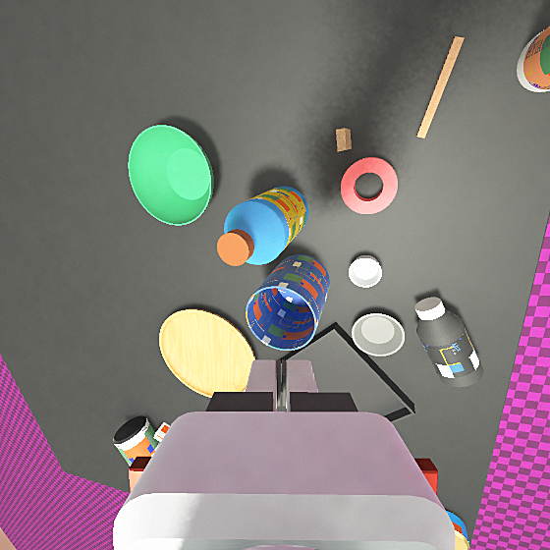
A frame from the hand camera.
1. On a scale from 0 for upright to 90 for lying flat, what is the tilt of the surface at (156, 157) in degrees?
35
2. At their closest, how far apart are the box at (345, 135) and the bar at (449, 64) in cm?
6.7
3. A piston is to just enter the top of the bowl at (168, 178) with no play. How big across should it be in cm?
11.7
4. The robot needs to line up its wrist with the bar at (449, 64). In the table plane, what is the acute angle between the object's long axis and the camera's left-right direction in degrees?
78
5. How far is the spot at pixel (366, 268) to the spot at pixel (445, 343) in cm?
12.5
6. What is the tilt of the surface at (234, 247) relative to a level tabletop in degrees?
0
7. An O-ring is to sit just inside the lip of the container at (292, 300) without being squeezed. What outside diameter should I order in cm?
7.9
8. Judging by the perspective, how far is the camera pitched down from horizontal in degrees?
60
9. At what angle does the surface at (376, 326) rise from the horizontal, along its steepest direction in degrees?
0
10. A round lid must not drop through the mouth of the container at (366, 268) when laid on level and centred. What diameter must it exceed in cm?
3.5
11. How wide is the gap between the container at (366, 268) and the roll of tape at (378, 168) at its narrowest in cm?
5.4
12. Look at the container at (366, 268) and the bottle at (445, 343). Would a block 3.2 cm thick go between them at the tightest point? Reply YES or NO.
YES
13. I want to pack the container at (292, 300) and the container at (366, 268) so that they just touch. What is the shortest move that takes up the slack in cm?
3.0
